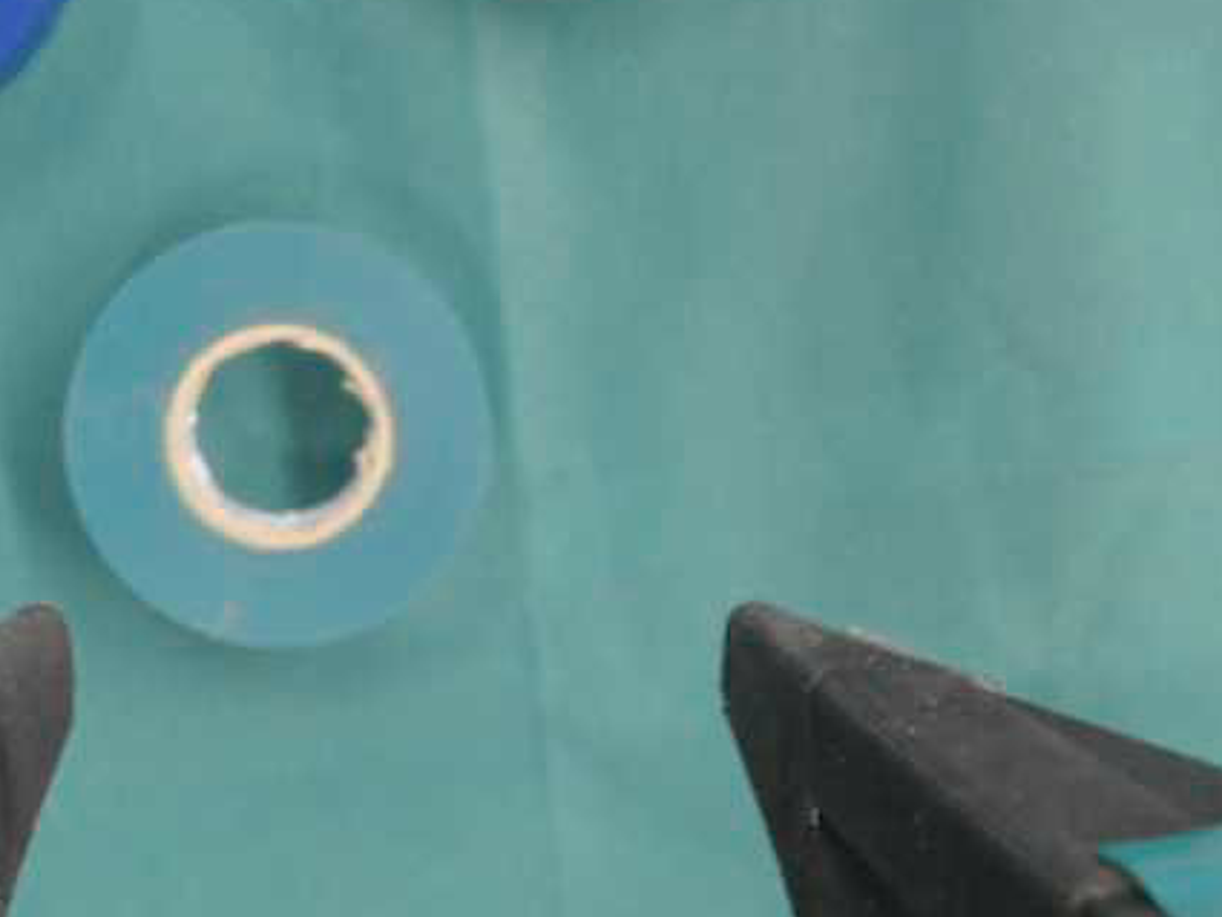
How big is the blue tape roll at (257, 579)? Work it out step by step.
Real size ≈ 7.2 cm
Edge pixels: (160, 607), (391, 260)
Size in the image = √((391 - 160)² + (607 - 260)²) = 417 px
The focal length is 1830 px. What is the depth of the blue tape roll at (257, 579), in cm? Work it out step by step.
Distance = focal length · real size / size in the image = 1830 · 7.2 / 417 = 31.6 cm
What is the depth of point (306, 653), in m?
0.327
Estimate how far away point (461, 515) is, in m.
0.306
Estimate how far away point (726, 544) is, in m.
0.326
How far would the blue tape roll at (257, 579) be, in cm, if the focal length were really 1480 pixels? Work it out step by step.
Distance = focal length · real size / size in the image = 1480 · 7.2 / 417 = 25.6 cm
